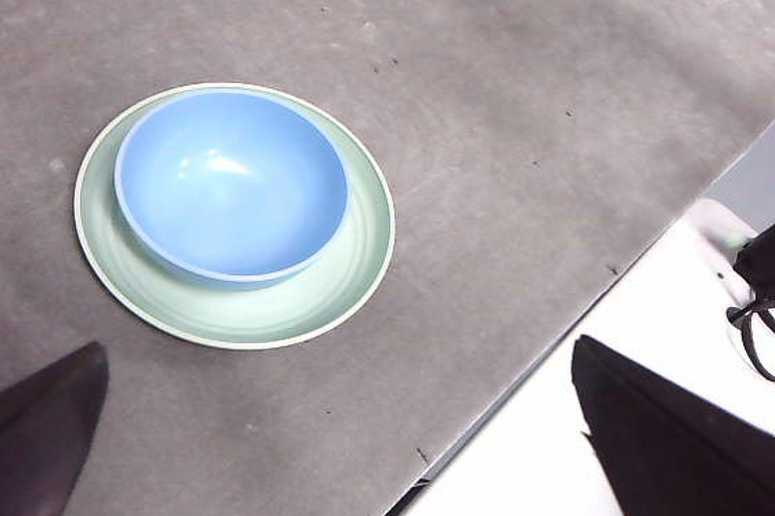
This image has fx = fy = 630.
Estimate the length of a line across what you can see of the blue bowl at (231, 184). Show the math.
Actual size ≈ 13.6 cm
Opposite edges: (129, 133), (331, 238)
Size in the image = sqrt((331 - 129)^2 + (238 - 133)^2) = 228 px
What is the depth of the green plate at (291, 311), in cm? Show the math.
Actual size ≈ 20.3 cm
Opposite edges: (75, 215), (393, 215)
Size in the image = 393 - 75 = 318 px
Distance = focal length * actual size / size in the image = 630 * 20.3 / 318 = 40.2 cm
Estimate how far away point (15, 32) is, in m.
0.46
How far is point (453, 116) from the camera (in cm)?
52.8
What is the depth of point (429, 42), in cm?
57.5
